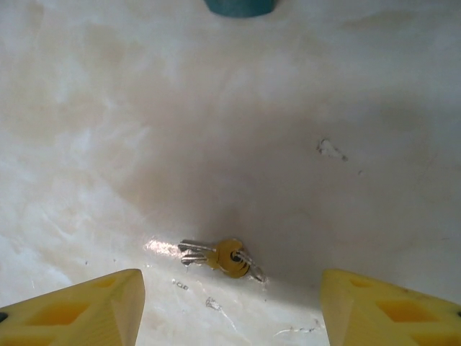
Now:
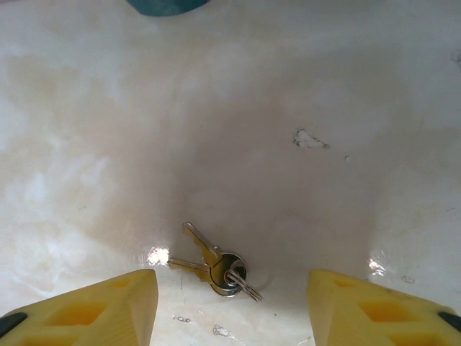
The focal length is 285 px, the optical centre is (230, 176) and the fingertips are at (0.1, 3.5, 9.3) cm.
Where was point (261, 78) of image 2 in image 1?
[302, 88]
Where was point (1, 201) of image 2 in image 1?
[50, 145]
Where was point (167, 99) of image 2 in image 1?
[215, 89]
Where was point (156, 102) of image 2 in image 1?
[205, 89]
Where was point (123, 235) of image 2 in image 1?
[148, 196]
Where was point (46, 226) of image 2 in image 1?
[82, 175]
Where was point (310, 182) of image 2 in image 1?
[323, 187]
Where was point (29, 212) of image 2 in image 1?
[71, 160]
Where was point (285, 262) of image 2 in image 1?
[286, 253]
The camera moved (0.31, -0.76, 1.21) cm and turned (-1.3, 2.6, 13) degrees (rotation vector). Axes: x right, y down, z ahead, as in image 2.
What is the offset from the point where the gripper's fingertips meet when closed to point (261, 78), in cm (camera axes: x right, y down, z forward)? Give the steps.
Same point in image 1: (302, 88)
Lens distortion: small
Corrected for the turn = (302, 88) rotated by (1.3, -2.6, -13) degrees = (267, 69)
Shift in y = 69 - 78 = -9 px, too small to triangulate
Depth ≈ 9.3 cm
Right of the camera = (x - centre x) · depth / focal length = (261 - 230) · 9.3 / 285 = 1.0 cm
Down from the camera = (y - centre y) · depth / focal length = (78 - 176) · 9.3 / 285 = -3.2 cm
Offset = (right, down, depth) - fingertips = (1.0, -3.2, 9.3) - (0.1, 3.5, 9.3) = (0.9, -6.7, 0.0) cm
Between the fingers? no
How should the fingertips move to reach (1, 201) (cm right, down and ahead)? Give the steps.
Same point in image 1: (50, 145)
Lens distortion: small
Corrected for the turn = (50, 145) rotated by (1.3, -2.6, -13) degrees = (28, 182)
Shift in x = 28 - 1 = 27 px
Pixels from centre = 28 - 230 = -202 px
Depth = (focal length · move right - pixels from centre · move ahead) / shift = (285 · 0.31 - (-202) · 1.21) / 27 = (88.35 - (-244.42)) / 27 = 332.77 / 27 = 12.3 cm
Right of the camera ≈ -10.1 cm
Down from the camera ≈ 1.1 cm
Offset = (right, down, depth) - fingertips = (-10.1, 1.1, 12.3) - (0.1, 3.5, 9.3) = (-10.2, -2.4, 3.0) cm
Between the fingers? no
